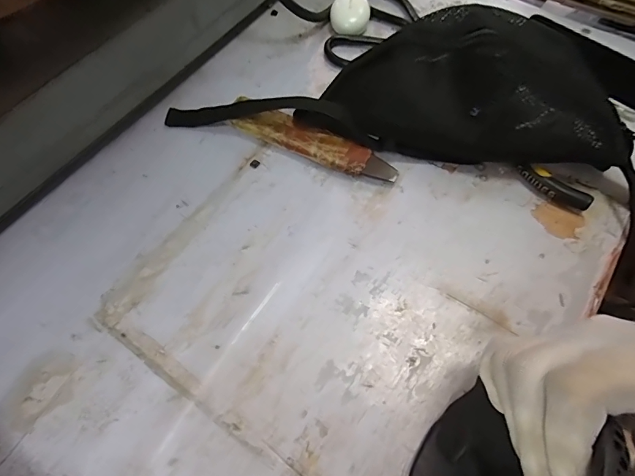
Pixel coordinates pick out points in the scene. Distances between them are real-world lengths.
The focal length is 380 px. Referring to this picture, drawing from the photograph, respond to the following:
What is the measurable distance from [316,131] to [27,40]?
276mm

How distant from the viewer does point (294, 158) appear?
0.387 meters

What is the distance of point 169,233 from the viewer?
35.3cm

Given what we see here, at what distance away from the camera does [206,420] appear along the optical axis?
0.284m

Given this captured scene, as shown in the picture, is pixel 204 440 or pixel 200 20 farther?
pixel 200 20

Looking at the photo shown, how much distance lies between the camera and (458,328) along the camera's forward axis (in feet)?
1.011

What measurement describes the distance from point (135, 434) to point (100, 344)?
3.05 inches

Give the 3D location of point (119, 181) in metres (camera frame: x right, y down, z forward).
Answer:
(-0.196, -0.056, 0.376)

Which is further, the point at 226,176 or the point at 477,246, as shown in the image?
the point at 226,176

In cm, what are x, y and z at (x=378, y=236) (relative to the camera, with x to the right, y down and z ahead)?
(5.5, -0.1, 34.6)

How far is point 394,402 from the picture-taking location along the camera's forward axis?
287mm

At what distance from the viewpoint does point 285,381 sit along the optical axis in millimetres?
296

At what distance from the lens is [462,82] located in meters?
0.349

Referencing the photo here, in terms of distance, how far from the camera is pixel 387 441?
0.275 meters

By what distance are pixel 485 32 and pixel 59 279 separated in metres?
0.427

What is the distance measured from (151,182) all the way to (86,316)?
13.6 centimetres

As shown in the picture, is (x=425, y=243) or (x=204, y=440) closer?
(x=204, y=440)

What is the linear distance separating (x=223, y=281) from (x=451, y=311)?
0.196 meters

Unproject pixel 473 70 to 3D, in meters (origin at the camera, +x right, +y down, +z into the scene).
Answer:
(0.141, -0.152, 0.344)

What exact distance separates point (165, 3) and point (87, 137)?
0.151m

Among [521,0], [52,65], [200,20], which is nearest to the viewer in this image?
[52,65]

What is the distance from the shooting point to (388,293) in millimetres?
324

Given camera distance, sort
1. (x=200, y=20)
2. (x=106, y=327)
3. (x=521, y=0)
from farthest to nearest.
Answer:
1. (x=521, y=0)
2. (x=200, y=20)
3. (x=106, y=327)
